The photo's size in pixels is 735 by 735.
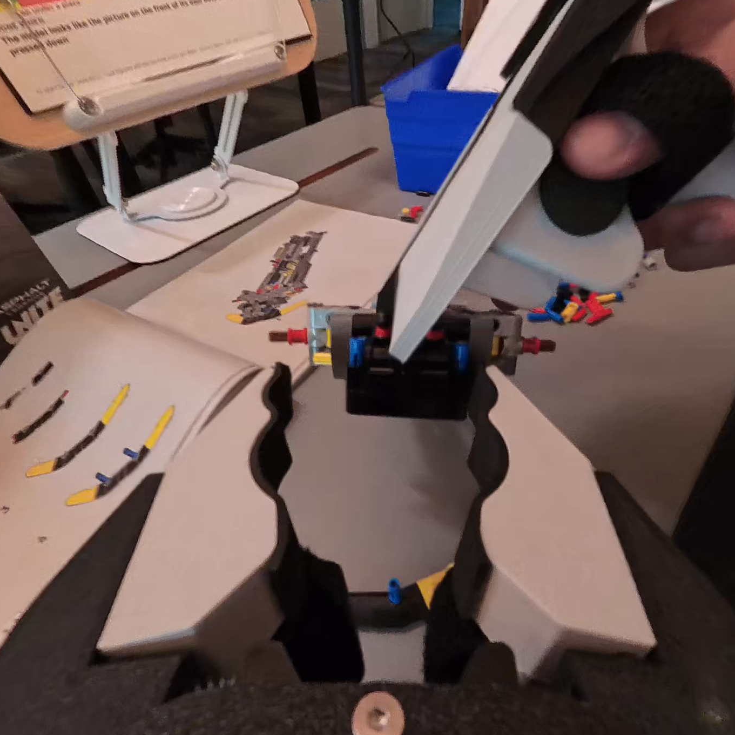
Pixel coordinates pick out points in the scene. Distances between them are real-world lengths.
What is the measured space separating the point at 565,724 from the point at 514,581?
2.2cm

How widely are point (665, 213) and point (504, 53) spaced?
494 mm

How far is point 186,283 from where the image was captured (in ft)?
1.388

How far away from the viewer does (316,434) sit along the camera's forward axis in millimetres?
278

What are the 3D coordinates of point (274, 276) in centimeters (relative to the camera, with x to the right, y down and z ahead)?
(-8.4, -7.9, 42.1)

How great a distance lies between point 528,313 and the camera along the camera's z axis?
1.120 ft

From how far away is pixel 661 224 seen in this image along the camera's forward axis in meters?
0.154

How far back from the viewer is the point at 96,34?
384 mm

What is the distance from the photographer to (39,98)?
36.2 cm

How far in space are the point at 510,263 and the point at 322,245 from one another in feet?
1.036

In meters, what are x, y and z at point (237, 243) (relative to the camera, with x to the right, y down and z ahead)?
(-0.133, -0.122, 0.477)

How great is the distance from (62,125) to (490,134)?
0.395 metres

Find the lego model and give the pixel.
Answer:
(419, 349)

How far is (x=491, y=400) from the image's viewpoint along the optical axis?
0.116m

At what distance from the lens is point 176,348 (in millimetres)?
298
